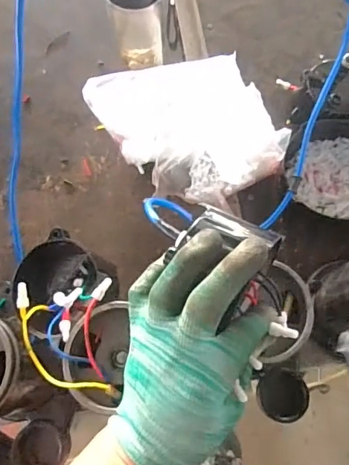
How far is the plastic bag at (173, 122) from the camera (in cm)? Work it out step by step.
Edges: (126, 71), (227, 211)
Actual span ≈ 23.8 cm
Apparent span = √((227 - 126)² + (211 - 71)²) = 173 px
Focal length ≈ 450 px
Distance from the camera = focal length · actual span / apparent span = 450 · 23.8 / 173 = 61.9 cm
